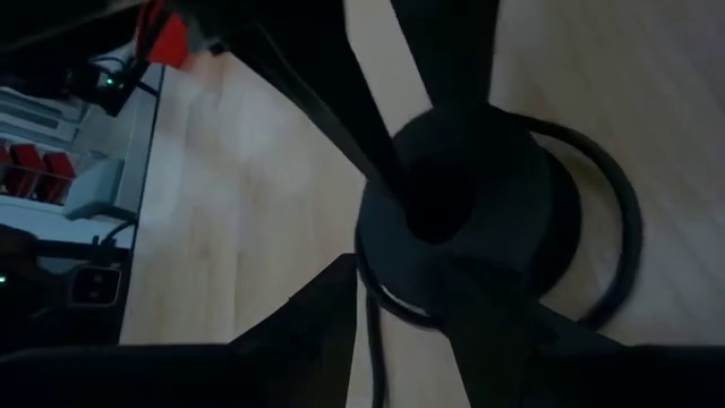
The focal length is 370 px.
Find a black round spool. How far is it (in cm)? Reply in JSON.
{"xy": [494, 211], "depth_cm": 11.0}
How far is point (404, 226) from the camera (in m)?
0.123
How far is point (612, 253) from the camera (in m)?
0.109
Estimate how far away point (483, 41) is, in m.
0.115
